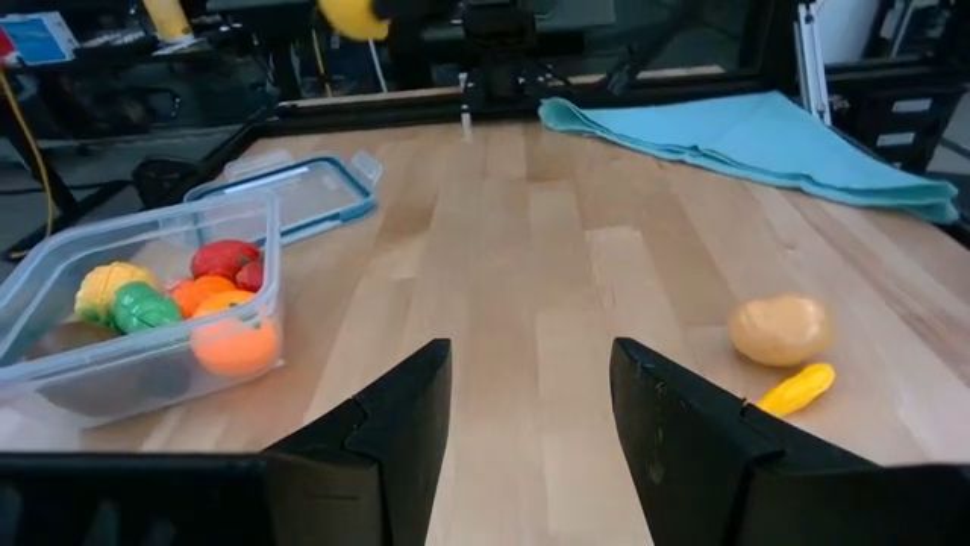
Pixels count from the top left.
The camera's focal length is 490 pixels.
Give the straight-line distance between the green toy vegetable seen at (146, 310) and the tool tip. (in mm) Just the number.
294
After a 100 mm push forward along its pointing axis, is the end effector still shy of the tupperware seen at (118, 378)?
Yes.
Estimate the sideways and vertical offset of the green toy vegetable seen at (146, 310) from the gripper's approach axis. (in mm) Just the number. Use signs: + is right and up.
[-224, -66]
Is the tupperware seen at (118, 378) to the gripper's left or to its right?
left
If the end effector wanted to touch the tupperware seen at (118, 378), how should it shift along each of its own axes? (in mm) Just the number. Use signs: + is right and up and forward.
[-217, -89, 138]
